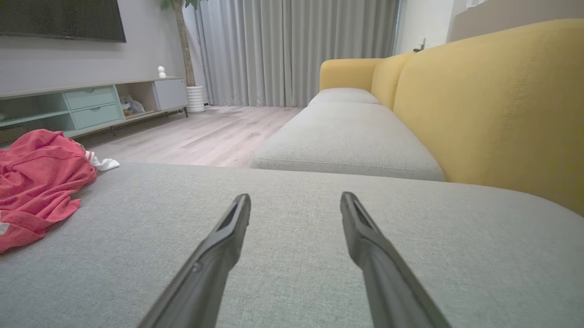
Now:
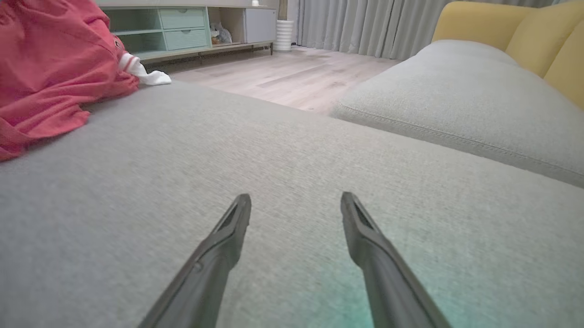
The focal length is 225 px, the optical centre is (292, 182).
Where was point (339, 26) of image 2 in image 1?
[244, 85]
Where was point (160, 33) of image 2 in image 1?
[67, 114]
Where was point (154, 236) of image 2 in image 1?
[174, 245]
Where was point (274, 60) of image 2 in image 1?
[191, 122]
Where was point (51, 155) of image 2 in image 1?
[71, 230]
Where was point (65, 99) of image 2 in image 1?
[60, 194]
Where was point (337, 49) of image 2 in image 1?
[247, 104]
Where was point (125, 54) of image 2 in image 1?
[86, 153]
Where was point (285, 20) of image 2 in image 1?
[194, 86]
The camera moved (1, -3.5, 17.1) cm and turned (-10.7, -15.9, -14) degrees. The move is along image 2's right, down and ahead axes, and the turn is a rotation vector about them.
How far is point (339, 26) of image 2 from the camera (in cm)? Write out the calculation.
Same point in image 1: (244, 85)
Lens distortion: small
With the camera's turn undone = (244, 85) rotated by (10.7, 15.9, 14) degrees = (338, 29)
Disparity in y = 29 − 26 = 3 px, too small to triangulate
Estimated depth ≈ 318.2 cm
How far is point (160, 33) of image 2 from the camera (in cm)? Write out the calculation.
Same point in image 1: (67, 114)
Lens distortion: too large to triangulate
Estimated depth ≈ 172.2 cm
